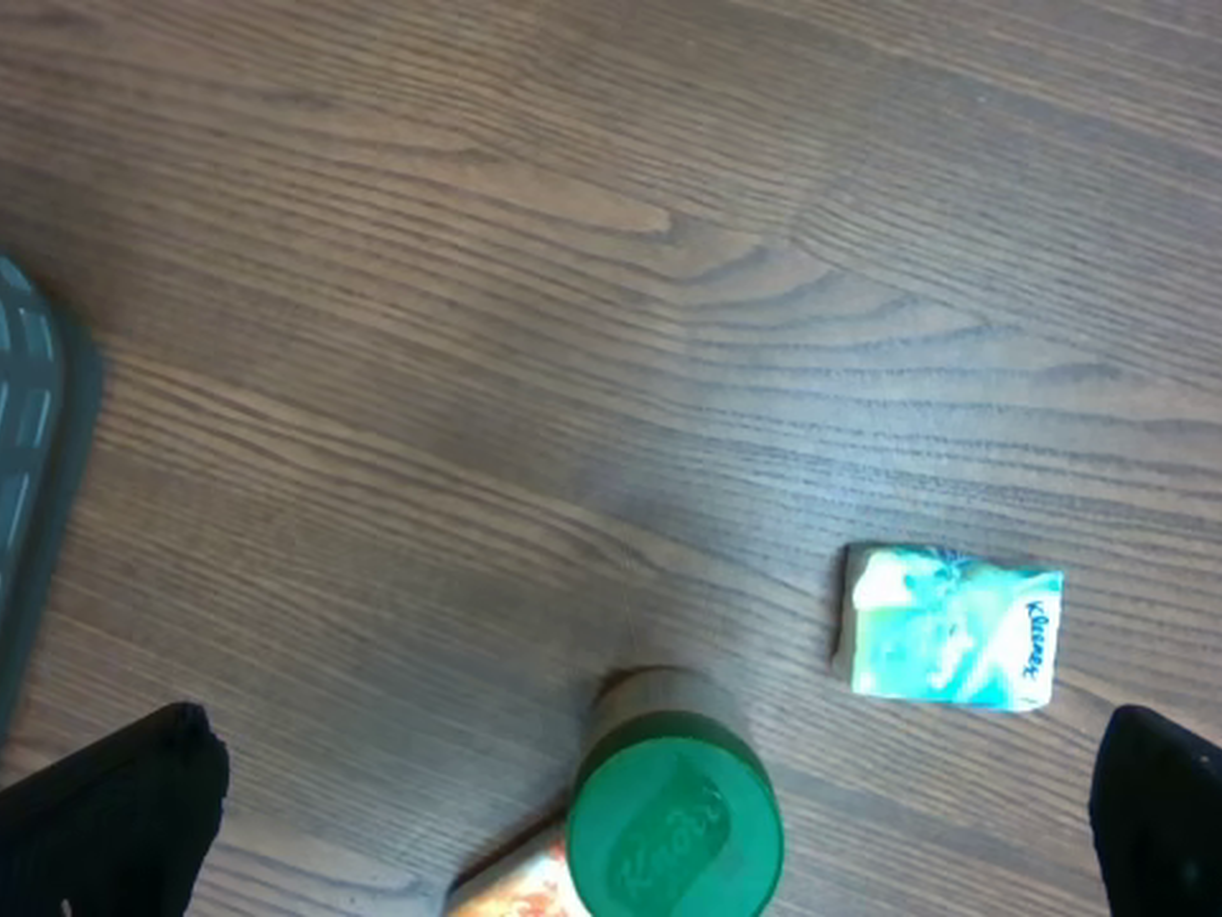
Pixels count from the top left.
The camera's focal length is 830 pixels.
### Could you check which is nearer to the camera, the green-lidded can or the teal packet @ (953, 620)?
The green-lidded can

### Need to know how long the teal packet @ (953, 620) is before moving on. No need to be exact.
7 cm

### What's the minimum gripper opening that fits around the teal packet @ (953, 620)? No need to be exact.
5 cm

